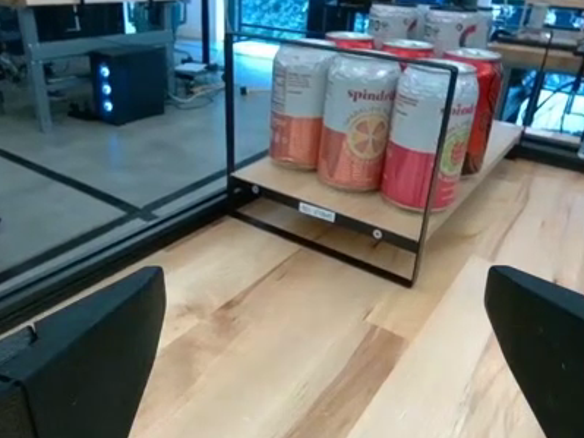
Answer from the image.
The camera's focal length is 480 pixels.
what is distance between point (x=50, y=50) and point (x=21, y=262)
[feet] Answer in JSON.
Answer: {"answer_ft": 5.3}
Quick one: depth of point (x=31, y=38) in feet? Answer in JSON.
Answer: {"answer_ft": 8.6}
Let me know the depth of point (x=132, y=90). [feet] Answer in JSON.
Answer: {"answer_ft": 10.1}
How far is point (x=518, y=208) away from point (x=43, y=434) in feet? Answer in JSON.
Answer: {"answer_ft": 1.9}
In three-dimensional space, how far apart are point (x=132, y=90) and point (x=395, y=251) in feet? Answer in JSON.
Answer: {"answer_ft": 9.9}
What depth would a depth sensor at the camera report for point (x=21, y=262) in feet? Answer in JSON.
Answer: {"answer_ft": 5.6}
